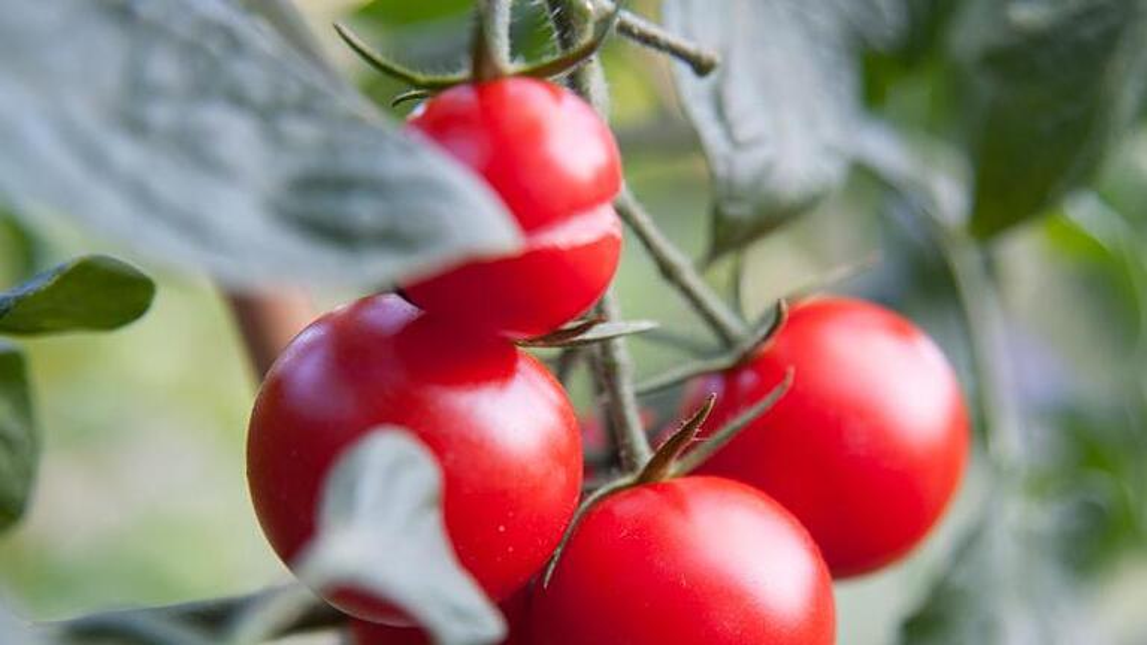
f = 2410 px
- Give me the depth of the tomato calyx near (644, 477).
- Estimated at 9.9 inches.
